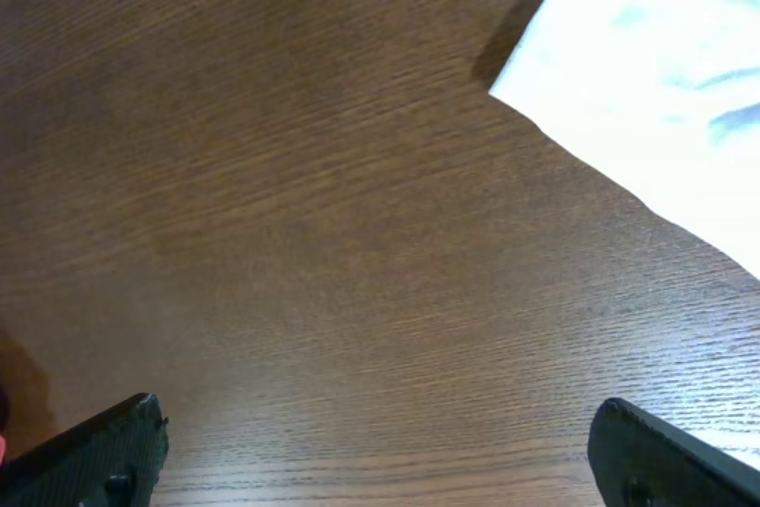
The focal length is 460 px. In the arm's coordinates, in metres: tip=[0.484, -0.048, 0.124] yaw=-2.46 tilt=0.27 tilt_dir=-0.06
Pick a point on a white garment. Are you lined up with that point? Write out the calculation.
White garment: at (677, 89)
Where the gripper would land: (433, 260)
Error right in the image ≈ 0.091 m
Error up in the image ≈ 0.076 m
Image right, in the arm's axes = (cos(yaw), sin(yaw)) = (cos(-2.46), sin(-2.46)) = (-0.777, -0.630)
Image up, in the arm's axes = (-sin(yaw), cos(yaw)) = (0.630, -0.777)
Move = error right × image right + error up × image up = 0.091 × (-0.777, -0.630) + 0.076 × (0.630, -0.777) = (-0.023, -0.116) m
Target = tip + move = (0.484, -0.048) + (-0.023, -0.116) = (0.461, -0.164) m
Distance to move = √((-0.023)² + (-0.116)²) = 0.118 m
Lined up (within 0.02 m)? 0.118 ≥ 0.02, so no
